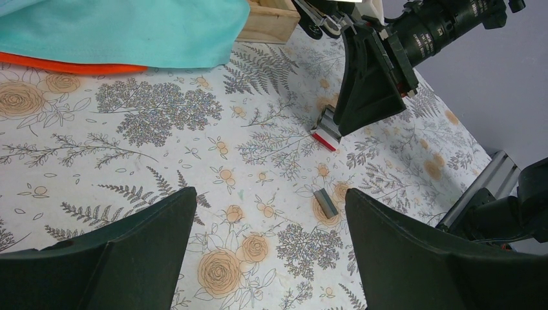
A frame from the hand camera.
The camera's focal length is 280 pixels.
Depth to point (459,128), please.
61.2 centimetres
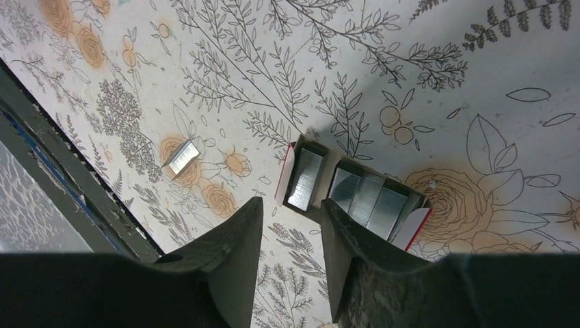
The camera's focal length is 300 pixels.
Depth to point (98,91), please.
23.1 centimetres
